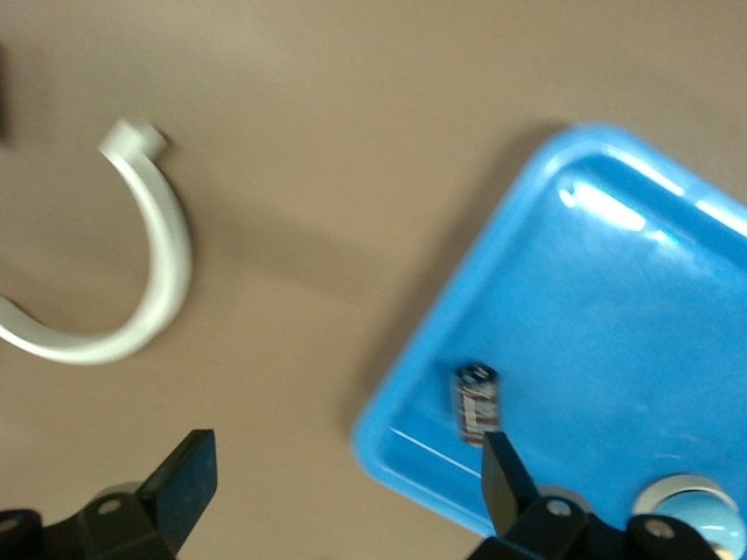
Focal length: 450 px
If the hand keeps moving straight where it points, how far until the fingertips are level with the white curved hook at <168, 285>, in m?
That'd be 0.13 metres.
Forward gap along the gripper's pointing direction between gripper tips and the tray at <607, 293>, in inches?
5 inches or so.
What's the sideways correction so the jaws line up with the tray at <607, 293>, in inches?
Roughly 6 inches right.
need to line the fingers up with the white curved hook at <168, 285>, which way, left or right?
That's left.
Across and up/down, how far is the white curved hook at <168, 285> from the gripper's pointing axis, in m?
You'd move 0.12 metres left and 0.05 metres up.
